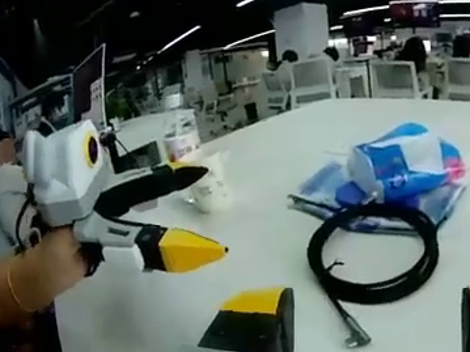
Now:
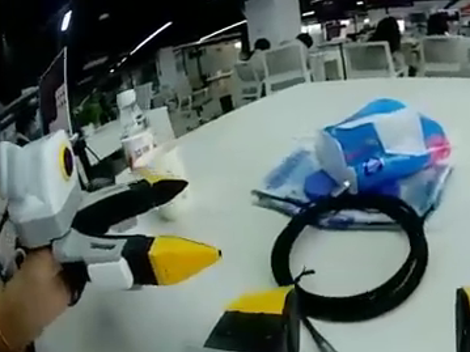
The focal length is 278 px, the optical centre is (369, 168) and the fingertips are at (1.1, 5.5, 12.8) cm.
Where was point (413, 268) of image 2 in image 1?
[425, 266]
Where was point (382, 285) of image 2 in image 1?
[399, 277]
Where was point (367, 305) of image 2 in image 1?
[385, 291]
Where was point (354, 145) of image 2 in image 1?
[383, 162]
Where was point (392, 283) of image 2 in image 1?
[407, 275]
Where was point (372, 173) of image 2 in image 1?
[397, 187]
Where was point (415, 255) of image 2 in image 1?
[428, 255]
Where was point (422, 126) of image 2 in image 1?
[441, 149]
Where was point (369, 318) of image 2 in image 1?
[387, 302]
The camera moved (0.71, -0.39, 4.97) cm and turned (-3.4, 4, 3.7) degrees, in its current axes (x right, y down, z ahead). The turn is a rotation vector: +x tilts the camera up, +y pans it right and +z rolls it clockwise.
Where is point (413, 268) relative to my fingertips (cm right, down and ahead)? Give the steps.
Same point in image 1: (425, 266)
Lens distortion: small
Corrected for the turn = (425, 266) rotated by (3.4, -4, -3.7) degrees = (410, 244)
Disparity in y = 244 - 268 = -24 px
Pixels from centre = 244 - 168 = 76 px
Depth = (focal length · move down - pixels from centre · move ahead) / disparity = (278 · (-0.39) - 76 · 4.97) / (-24) = (-108.42 - 377.72) / (-24) = -486.14 / (-24) = 20.3 cm
Right of the camera ≈ 3.4 cm
Down from the camera ≈ 7.7 cm
Offset = (right, down, depth) - fingertips = (3.4, 7.7, 20.3) - (1.1, 5.5, 12.8) = (2.3, 2.2, 7.5) cm
Between the fingers? no
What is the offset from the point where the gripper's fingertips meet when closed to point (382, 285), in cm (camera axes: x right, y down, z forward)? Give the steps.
Same point in image 1: (399, 277)
Lens distortion: small
Corrected for the turn = (399, 277) rotated by (3.4, -4, -3.7) degrees = (385, 256)
Disparity in y = 256 - 285 = -29 px
Pixels from centre = 256 - 168 = 88 px
Depth = (focal length · move down - pixels from centre · move ahead) / disparity = (278 · (-0.39) - 88 · 4.97) / (-29) = (-108.42 - 437.36) / (-29) = -545.78 / (-29) = 18.8 cm
Right of the camera ≈ 1.0 cm
Down from the camera ≈ 8.5 cm
Offset = (right, down, depth) - fingertips = (1.0, 8.5, 18.8) - (1.1, 5.5, 12.8) = (-0.1, 3.0, 6.0) cm
Between the fingers? no
